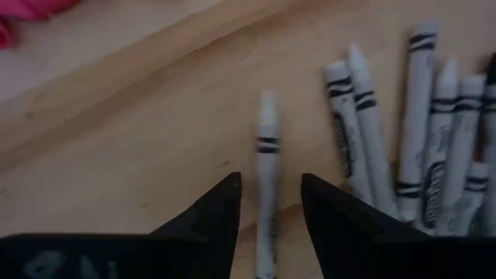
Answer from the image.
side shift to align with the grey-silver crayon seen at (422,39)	right by 6.1 cm
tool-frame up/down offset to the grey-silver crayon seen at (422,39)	up by 6.0 cm
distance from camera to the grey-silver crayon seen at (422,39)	10.2 cm
